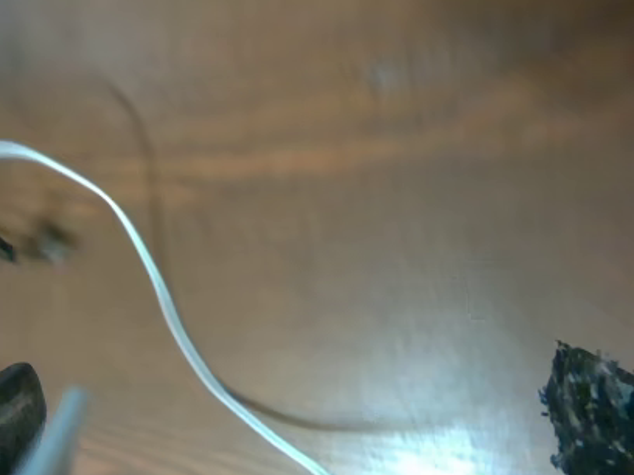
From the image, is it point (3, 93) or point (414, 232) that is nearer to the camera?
point (414, 232)

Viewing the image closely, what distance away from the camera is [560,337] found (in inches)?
8.46

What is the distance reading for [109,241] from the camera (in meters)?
0.349

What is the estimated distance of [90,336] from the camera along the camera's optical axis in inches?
14.12

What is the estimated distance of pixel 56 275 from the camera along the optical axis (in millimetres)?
378

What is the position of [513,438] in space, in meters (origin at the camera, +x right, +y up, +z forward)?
(0.084, -0.087, 0.224)

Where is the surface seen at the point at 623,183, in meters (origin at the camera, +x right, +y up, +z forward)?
(0.119, 0.021, 0.204)

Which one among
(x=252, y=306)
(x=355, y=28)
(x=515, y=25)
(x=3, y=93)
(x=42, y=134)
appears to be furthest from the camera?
(x=3, y=93)

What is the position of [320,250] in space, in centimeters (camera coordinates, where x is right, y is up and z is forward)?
(0.2, -0.7, 26.8)

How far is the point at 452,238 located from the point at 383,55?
0.316 feet

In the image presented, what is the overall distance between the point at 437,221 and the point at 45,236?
0.309 m

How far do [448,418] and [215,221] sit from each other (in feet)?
0.545

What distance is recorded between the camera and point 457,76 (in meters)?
0.233

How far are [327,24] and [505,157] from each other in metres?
0.116

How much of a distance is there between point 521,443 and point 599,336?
0.057m

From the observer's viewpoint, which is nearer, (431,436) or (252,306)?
(431,436)

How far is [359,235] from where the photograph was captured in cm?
25.7

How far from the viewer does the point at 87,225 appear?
360mm

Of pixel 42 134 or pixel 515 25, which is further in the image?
pixel 42 134

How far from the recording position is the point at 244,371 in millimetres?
292

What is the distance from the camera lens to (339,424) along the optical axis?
263 millimetres

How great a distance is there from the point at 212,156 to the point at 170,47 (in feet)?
0.269

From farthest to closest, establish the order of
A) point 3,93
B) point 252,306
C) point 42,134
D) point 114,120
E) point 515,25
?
point 3,93, point 42,134, point 114,120, point 252,306, point 515,25
